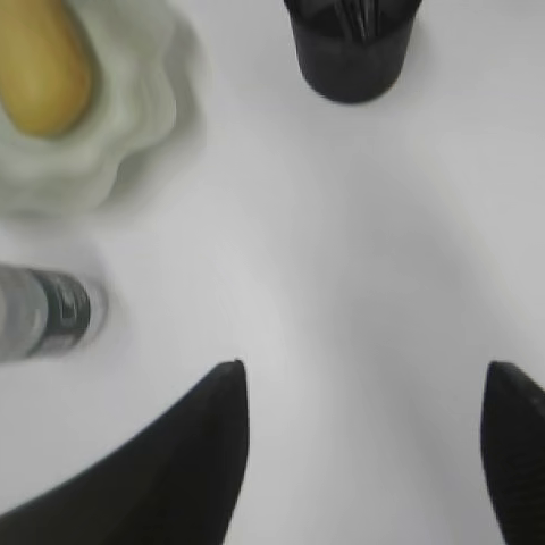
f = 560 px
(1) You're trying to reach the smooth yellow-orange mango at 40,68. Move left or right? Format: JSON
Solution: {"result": "left"}
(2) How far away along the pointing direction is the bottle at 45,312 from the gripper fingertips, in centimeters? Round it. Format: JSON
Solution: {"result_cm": 17}
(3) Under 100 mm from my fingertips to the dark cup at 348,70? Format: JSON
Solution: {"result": false}
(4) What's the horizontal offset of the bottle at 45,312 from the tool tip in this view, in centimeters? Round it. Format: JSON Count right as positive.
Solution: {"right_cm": -17}
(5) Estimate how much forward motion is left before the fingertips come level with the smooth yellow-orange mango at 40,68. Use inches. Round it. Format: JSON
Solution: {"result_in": 11}
